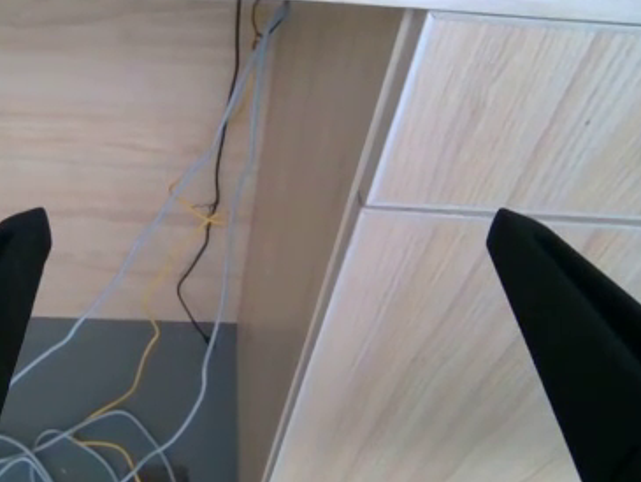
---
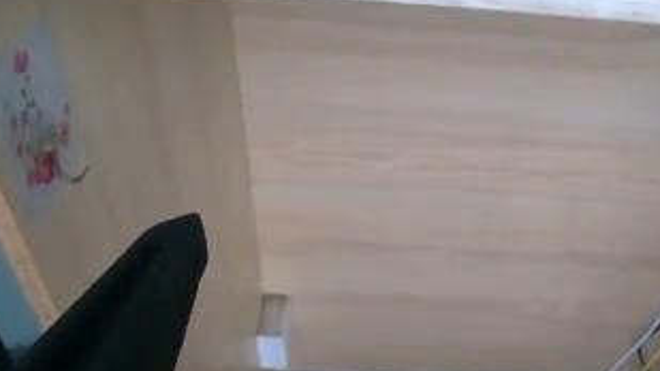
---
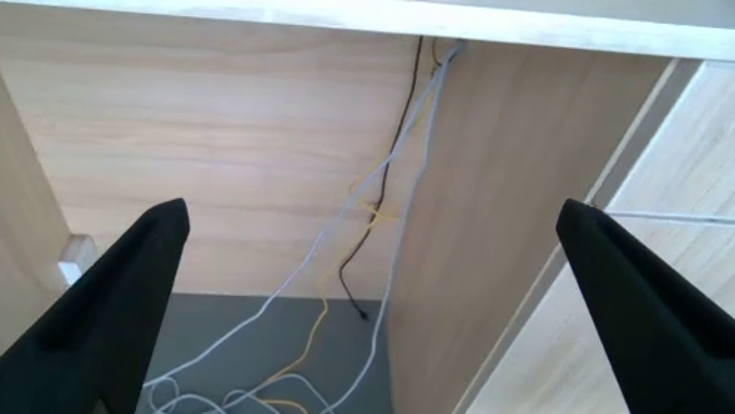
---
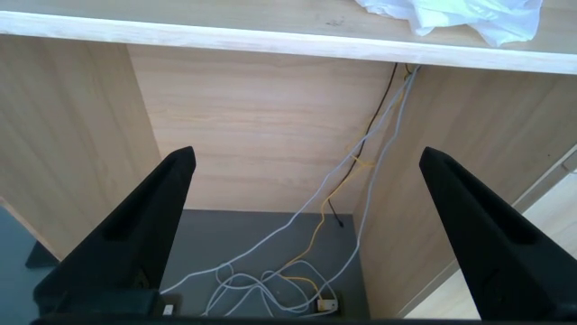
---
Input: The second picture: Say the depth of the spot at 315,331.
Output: about 113 cm
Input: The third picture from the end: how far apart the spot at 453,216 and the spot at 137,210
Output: about 52 cm
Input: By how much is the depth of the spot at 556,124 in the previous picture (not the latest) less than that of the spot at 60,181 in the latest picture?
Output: 10 cm
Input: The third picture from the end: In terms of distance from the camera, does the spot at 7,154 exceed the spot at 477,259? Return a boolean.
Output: false
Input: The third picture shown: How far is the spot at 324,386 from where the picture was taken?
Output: about 108 cm
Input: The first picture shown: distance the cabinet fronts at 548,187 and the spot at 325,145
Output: about 16 cm
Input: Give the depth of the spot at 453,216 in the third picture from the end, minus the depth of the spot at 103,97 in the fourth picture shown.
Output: 29 cm
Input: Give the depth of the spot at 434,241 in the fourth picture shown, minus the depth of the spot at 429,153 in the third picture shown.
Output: -21 cm
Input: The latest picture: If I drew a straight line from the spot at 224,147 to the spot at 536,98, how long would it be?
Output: about 80 cm
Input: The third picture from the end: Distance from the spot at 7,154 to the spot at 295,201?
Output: about 60 cm
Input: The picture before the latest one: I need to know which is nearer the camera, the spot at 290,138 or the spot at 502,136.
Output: the spot at 502,136
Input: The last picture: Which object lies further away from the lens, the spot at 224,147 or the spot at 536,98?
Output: the spot at 224,147
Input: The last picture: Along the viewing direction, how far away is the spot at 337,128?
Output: about 93 cm
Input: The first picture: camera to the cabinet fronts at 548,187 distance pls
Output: about 40 cm
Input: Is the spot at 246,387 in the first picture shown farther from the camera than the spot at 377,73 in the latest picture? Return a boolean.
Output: true
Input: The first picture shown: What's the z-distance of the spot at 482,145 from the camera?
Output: about 37 cm
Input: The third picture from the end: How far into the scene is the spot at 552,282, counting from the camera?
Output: about 102 cm
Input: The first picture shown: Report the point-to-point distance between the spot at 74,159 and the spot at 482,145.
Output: about 73 cm
